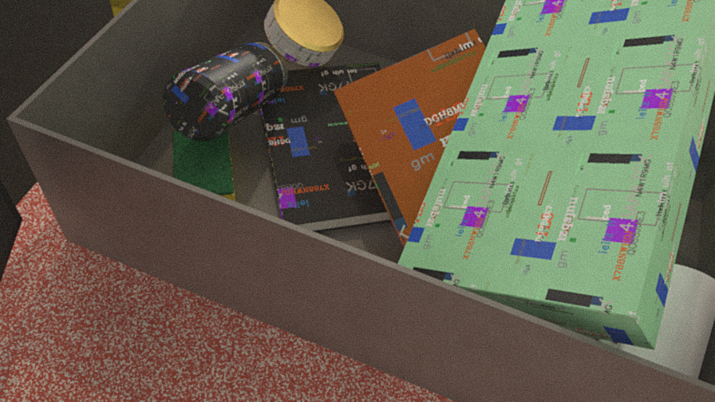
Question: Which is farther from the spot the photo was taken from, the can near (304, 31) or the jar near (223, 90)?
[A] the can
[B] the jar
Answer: [A] the can

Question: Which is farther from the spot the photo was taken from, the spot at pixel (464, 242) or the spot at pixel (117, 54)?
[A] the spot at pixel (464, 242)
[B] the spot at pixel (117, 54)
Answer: [B] the spot at pixel (117, 54)

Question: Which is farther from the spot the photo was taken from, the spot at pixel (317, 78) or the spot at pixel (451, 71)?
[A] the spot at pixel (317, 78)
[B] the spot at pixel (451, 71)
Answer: [A] the spot at pixel (317, 78)

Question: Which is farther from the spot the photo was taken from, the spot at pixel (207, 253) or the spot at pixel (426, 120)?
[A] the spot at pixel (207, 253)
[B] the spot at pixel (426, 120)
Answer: [B] the spot at pixel (426, 120)

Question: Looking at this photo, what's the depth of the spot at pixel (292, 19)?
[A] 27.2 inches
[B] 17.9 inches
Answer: [A] 27.2 inches

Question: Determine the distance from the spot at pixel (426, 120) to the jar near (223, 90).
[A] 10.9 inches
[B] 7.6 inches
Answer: [B] 7.6 inches

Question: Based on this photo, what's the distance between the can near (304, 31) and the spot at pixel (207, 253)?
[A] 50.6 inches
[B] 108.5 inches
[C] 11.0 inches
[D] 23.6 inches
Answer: [C] 11.0 inches

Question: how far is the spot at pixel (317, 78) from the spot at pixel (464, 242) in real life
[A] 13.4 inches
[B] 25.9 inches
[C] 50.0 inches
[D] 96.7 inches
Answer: [A] 13.4 inches

